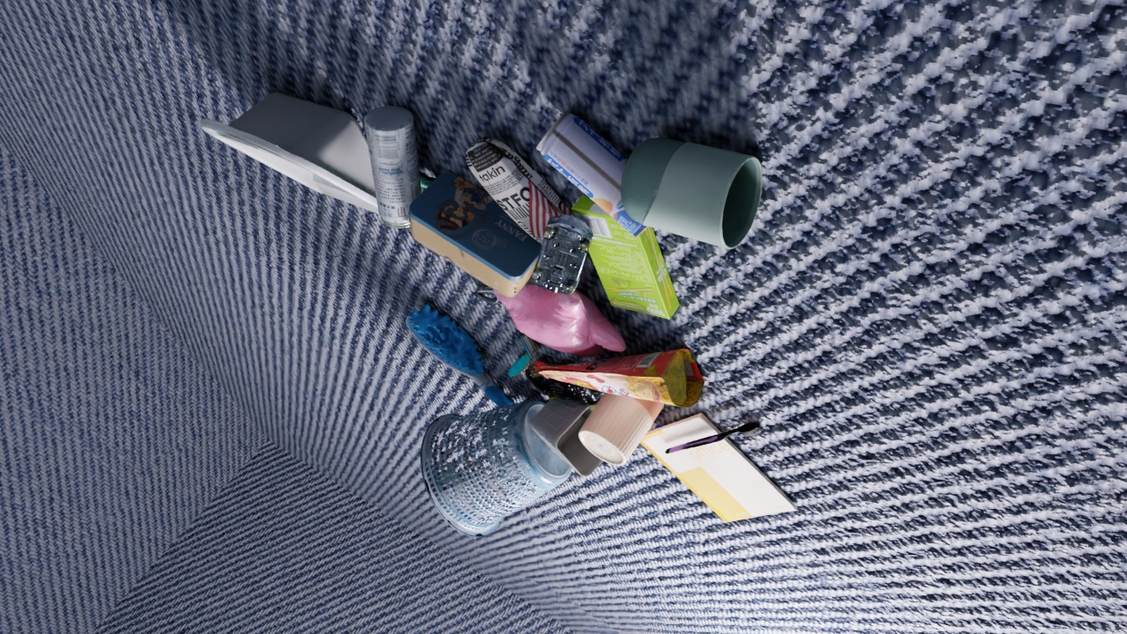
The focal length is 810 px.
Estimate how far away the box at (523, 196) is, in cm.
91.9
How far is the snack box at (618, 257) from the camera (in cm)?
91.3
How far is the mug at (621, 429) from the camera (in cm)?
115.8
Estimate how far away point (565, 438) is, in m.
1.243
